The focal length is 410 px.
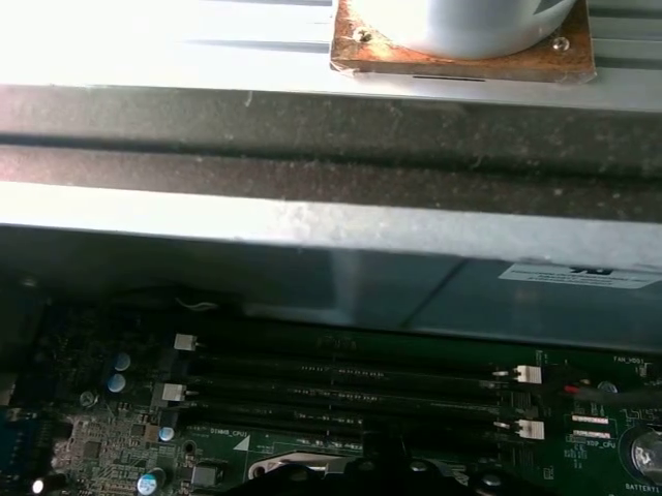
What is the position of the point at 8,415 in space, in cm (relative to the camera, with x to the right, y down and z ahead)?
(-14.0, 7.1, 17.7)

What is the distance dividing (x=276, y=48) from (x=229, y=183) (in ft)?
0.831

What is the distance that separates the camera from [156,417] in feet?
0.587

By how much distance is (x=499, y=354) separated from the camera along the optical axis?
180mm

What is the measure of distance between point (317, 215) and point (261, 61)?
0.252 meters

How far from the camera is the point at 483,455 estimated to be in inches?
6.62

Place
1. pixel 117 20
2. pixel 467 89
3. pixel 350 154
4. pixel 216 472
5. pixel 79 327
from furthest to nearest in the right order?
pixel 117 20
pixel 467 89
pixel 79 327
pixel 216 472
pixel 350 154

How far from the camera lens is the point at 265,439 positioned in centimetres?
17.5

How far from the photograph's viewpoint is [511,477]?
107 millimetres

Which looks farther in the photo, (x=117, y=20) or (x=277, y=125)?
(x=117, y=20)

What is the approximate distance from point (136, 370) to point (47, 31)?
0.246m

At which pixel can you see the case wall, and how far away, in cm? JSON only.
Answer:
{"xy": [311, 134], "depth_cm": 4.6}

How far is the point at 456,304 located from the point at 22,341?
0.170m

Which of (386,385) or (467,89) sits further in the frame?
(467,89)

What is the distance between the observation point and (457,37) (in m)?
0.233

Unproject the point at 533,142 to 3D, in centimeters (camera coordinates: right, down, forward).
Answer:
(2.2, -1.2, 4.5)

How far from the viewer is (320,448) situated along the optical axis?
6.77 inches

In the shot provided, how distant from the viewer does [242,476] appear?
0.562 ft
